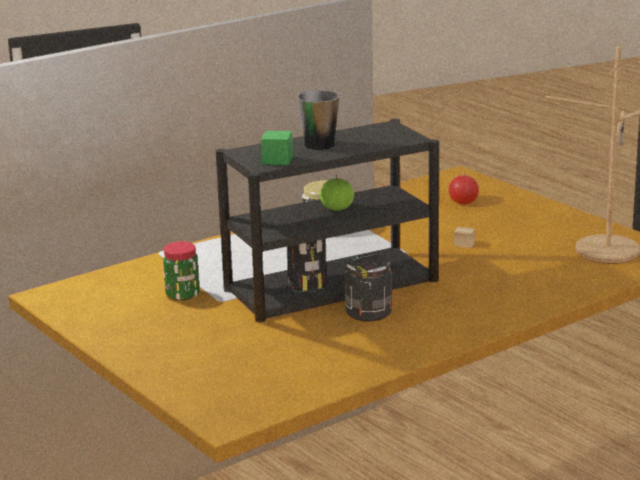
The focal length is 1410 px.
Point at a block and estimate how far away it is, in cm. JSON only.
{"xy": [464, 237], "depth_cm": 284.2}
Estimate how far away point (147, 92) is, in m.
3.14
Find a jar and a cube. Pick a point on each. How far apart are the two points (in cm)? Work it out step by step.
Jar: pixel (368, 288), depth ≈ 250.7 cm
Cube: pixel (277, 147), depth ≈ 247.7 cm
Offset across the image ≈ 29.6 cm
Depth offset = 250.7 - 247.7 = 3.0 cm
Total distance = sqrt(offset across the image^2 + depth offset^2) = sqrt(29.6^2 + 3.0^2) = 29.8 cm
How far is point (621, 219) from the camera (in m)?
5.12
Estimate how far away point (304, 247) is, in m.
2.58
